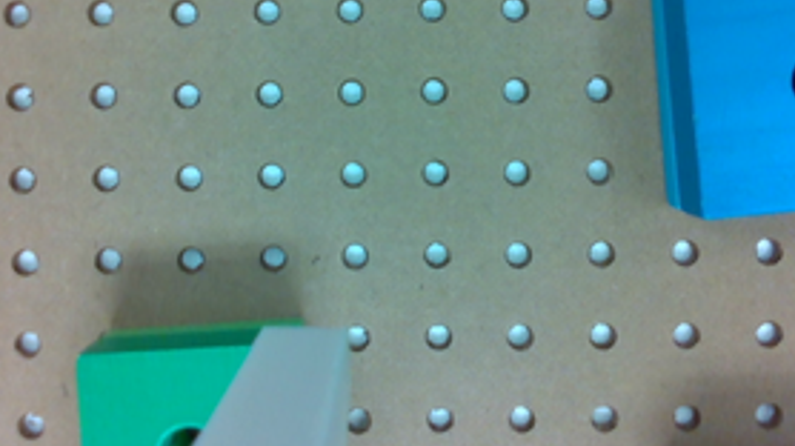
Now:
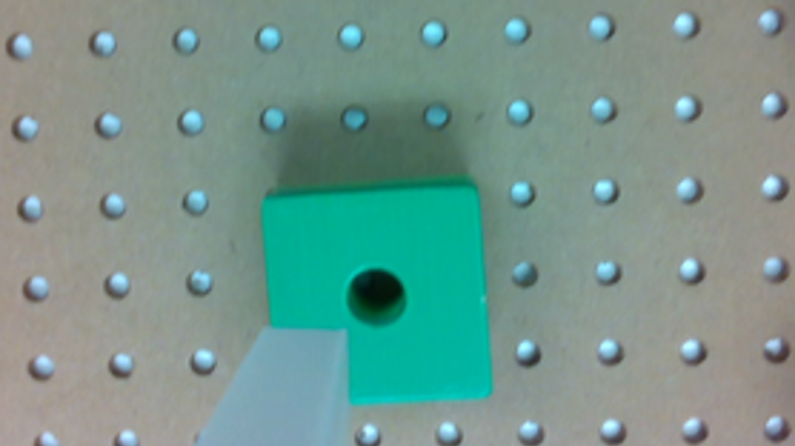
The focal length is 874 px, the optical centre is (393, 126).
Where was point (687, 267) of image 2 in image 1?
[519, 414]
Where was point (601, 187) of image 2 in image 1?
[436, 331]
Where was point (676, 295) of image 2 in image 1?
[506, 443]
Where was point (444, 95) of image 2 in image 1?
[281, 237]
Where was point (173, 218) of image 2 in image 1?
[5, 359]
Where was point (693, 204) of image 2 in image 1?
[523, 350]
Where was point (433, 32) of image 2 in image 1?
[271, 175]
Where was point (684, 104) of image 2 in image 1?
[516, 250]
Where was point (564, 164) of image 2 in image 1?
[399, 307]
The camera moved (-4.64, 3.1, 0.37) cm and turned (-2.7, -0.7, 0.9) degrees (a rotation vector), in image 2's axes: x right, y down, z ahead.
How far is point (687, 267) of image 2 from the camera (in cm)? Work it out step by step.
In image 1: (519, 414)
Lens distortion: small
With the camera's turn undone = (519, 414) rotated by (2.7, 0.7, -0.9) degrees = (532, 367)
Disparity in x = 532 - 687 = -155 px
Pixels from centre = 532 - 393 = 139 px
Depth = (focal length × move right - pixels from centre × move ahead) / disparity = (874 × (-4.64) - 139 × 0.37) / (-155) = (-4055.36 - 51.43) / (-155) = -4106.79 / (-155) = 26.5 cm
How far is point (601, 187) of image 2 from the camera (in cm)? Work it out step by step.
In image 1: (436, 331)
Lens distortion: small
With the camera's turn undone = (436, 331) rotated by (2.7, 0.7, -0.9) degrees = (449, 287)
Disparity in x = 449 - 601 = -152 px
Pixels from centre = 449 - 393 = 56 px
Depth = (focal length × move right - pixels from centre × move ahead) / disparity = (874 × (-4.64) - 56 × 0.37) / (-152) = (-4055.36 - 20.72) / (-152) = -4076.08 / (-152) = 26.8 cm
